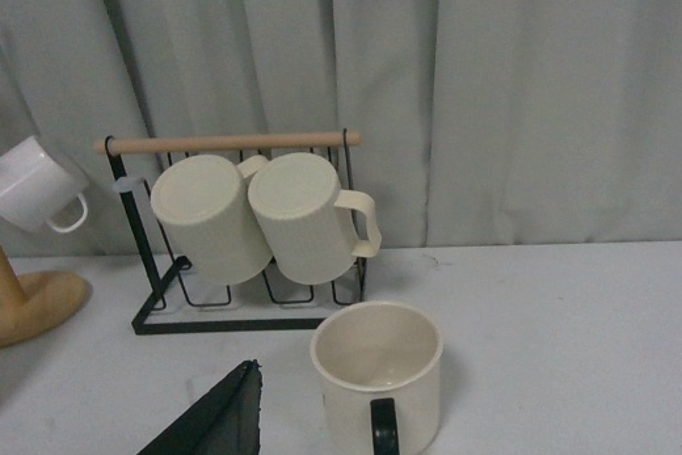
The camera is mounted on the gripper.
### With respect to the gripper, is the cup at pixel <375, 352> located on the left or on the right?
For alignment with the cup at pixel <375, 352>, the direction of travel is left.

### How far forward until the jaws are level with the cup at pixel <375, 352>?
Only counting the approach direction, the cup at pixel <375, 352> is forward of the fingertip plane by 257 millimeters.

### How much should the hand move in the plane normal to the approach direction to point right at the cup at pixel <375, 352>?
Aligning the claw with the cup at pixel <375, 352> in gripper coordinates takes 37 millimeters left and 224 millimeters down.

